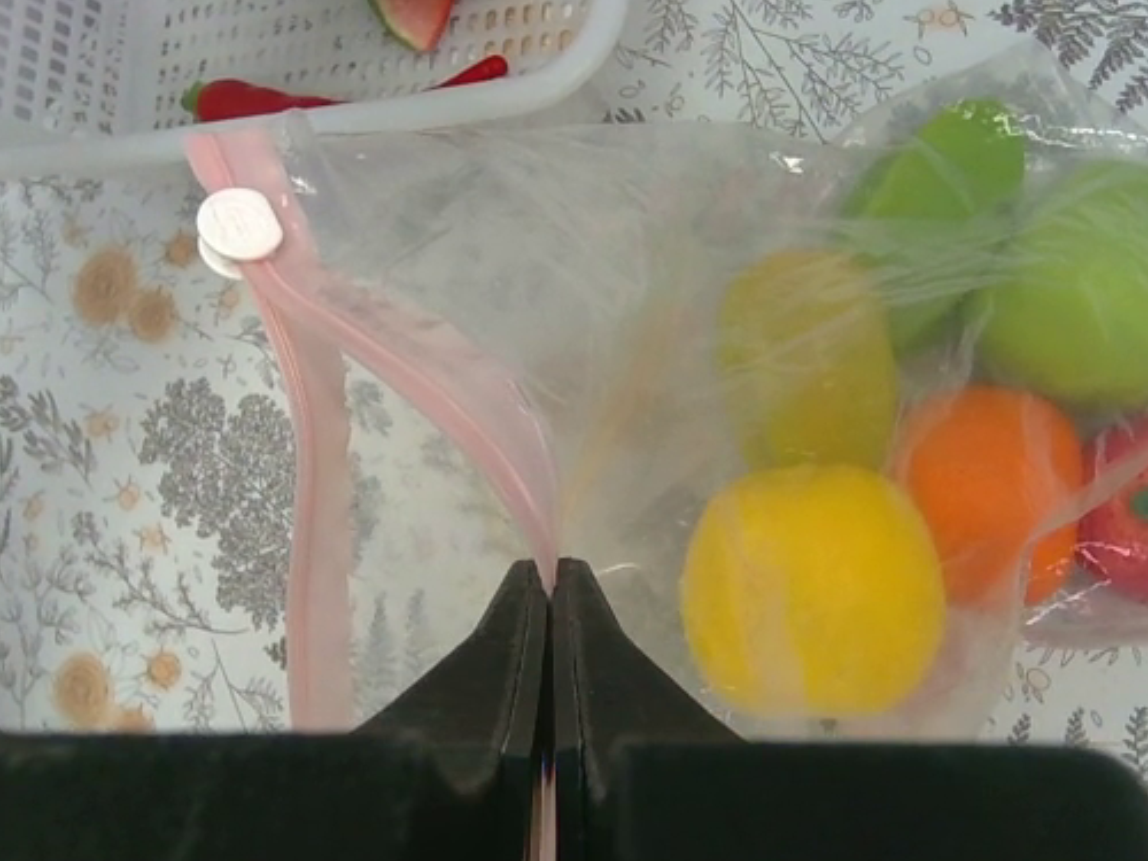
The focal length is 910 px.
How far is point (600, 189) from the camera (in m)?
0.407
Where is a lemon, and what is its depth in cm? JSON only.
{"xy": [813, 579], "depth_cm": 26.7}
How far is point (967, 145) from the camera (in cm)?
35.0
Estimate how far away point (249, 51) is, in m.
0.476
